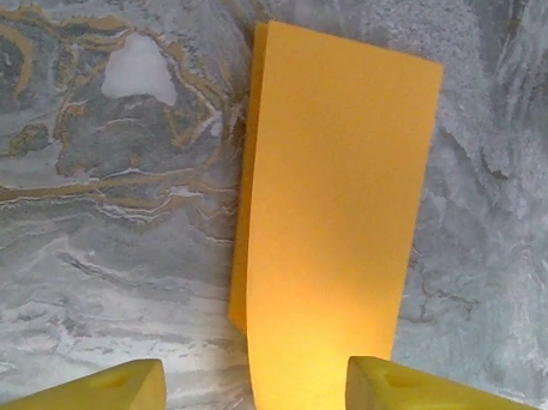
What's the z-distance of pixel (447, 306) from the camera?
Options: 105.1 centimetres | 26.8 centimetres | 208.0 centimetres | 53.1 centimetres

26.8 centimetres

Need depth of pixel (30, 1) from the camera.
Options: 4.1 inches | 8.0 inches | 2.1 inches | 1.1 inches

4.1 inches

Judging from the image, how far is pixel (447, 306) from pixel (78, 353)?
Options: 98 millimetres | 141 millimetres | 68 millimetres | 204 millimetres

204 millimetres

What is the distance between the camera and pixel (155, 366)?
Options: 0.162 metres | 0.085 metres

0.085 metres

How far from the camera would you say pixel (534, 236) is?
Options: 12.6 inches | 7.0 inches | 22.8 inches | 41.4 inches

12.6 inches

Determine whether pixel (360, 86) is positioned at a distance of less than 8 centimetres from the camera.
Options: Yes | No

No

